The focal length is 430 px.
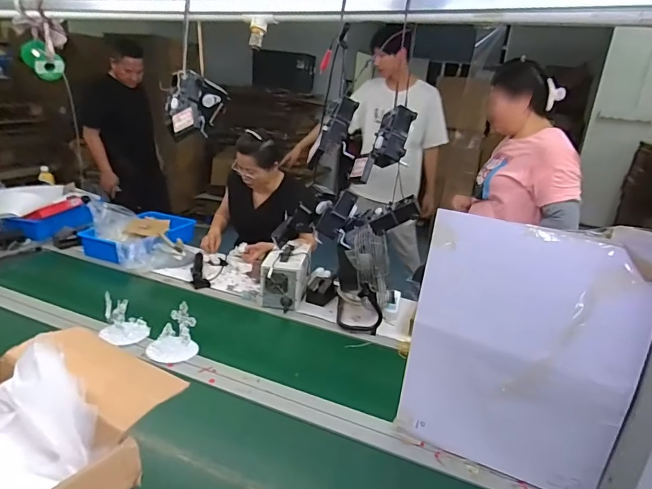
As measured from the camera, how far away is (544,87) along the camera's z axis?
5.312ft

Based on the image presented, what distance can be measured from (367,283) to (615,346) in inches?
25.69

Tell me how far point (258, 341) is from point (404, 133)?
80.1 cm

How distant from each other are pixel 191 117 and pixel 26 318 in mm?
987

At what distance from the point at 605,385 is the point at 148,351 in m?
1.01

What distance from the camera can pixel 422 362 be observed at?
88.6 cm

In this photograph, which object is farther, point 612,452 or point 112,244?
point 112,244

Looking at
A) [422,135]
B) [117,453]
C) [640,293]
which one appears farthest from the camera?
[422,135]

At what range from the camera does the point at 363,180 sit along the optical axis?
0.79m

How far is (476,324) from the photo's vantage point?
2.700ft

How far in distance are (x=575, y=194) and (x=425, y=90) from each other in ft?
4.10

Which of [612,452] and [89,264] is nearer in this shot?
[612,452]

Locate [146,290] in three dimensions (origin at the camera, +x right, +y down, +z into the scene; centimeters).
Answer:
(-65.2, 16.8, 157.3)

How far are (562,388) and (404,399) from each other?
0.999 feet

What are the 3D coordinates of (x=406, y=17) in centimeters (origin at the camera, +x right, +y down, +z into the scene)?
(13.8, -39.0, 74.5)

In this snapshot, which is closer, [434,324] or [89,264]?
[434,324]

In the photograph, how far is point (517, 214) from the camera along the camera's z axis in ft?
4.95

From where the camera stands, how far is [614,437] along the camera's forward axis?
73.6 centimetres

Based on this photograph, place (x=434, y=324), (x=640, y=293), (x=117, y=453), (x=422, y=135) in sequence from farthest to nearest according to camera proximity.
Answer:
(x=422, y=135)
(x=434, y=324)
(x=640, y=293)
(x=117, y=453)

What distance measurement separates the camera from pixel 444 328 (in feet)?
2.80

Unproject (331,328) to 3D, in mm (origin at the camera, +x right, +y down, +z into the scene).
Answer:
(18, 261, 1354)

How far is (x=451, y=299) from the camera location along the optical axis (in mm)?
839

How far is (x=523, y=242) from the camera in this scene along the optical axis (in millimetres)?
780
